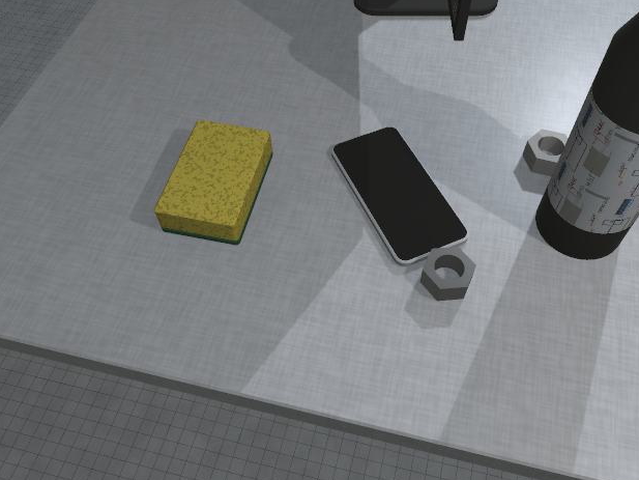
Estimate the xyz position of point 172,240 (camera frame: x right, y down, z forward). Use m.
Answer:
(-0.128, 0.000, 0.541)

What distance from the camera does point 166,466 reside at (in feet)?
3.749

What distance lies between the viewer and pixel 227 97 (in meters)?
0.639

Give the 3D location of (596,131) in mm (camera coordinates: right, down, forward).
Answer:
(193, -76, 418)

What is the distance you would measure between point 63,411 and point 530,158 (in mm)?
1030

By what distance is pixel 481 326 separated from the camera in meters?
0.485

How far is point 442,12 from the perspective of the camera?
27.57 inches

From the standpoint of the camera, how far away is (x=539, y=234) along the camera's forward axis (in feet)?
1.744

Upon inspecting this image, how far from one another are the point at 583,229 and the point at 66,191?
45.7 centimetres

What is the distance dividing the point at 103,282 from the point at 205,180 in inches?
4.75

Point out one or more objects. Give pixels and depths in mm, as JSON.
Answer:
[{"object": "nut", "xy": [449, 261], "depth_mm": 508}, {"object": "phone", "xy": [399, 195], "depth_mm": 550}, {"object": "sponge", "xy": [215, 182], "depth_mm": 534}]

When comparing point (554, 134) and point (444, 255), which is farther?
point (554, 134)

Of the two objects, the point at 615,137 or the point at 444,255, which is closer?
the point at 615,137

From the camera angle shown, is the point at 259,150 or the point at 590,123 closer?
the point at 590,123

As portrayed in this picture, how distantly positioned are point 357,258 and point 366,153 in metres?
0.113

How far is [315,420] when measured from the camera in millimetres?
464

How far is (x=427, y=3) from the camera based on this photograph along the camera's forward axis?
2.307 ft

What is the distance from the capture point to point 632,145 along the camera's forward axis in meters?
0.403
